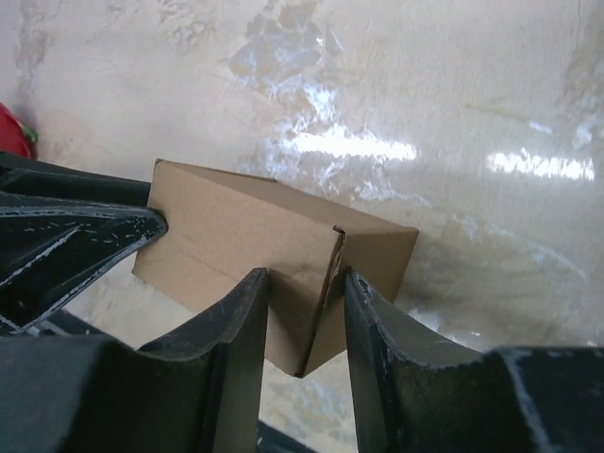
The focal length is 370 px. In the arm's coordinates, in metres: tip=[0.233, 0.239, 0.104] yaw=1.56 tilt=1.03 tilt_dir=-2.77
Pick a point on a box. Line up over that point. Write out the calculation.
Box: at (233, 224)
Going straight down, the gripper lands at: (306, 276)
Error right in the image ≈ -0.030 m
Error up in the image ≈ 0.022 m
Image right, in the arm's axes = (cos(yaw), sin(yaw)) = (cos(1.56), sin(1.56)) = (0.011, 1.000)
Image up, in the arm's axes = (-sin(yaw), cos(yaw)) = (-1.000, 0.011)
Move = error right * image right + error up * image up = -0.030 * (0.011, 1.000) + 0.022 * (-1.000, 0.011) = (-0.022, -0.030) m
New position = tip + move = (0.233, 0.239) + (-0.022, -0.030) = (0.211, 0.209) m
Length of the move = sqrt((-0.022)^2 + (-0.030)^2) = 0.037 m
Already lined up (within 0.02 m)? 0.037 >= 0.02, so no
